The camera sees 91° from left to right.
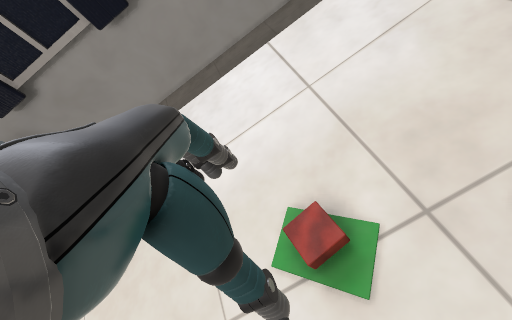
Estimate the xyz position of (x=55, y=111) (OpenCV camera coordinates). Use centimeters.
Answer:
(-180.9, -43.7, 229.2)

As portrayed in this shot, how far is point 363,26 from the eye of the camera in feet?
1.659

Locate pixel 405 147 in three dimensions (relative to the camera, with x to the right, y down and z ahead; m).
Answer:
(0.207, -0.017, 0.352)

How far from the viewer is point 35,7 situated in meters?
1.681

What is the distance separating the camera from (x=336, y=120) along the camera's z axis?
0.429 meters

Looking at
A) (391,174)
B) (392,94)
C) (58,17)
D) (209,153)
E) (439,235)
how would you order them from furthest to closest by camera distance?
(58,17)
(392,94)
(391,174)
(439,235)
(209,153)

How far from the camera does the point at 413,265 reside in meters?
0.285

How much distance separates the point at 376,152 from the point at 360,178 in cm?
4.6

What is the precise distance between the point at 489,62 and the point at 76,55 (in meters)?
2.553

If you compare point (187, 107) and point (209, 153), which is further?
point (187, 107)

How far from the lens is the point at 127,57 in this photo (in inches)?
86.02

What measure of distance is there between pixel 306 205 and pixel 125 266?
33.3cm

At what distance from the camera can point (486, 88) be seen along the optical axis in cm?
33.8

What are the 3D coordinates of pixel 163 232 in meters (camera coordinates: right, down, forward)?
(-0.031, 0.024, 0.086)

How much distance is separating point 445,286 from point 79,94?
108.69 inches

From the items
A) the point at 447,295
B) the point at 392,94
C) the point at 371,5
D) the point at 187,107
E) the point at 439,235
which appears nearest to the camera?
the point at 447,295

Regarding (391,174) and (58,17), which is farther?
(58,17)

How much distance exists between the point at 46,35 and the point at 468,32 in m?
2.397

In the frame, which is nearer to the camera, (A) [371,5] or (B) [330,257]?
(B) [330,257]

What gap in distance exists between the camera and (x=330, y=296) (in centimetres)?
30.9

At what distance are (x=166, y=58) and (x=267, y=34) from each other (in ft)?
3.053

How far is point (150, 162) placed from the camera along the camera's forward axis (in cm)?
8.5

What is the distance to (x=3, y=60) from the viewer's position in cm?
181.7
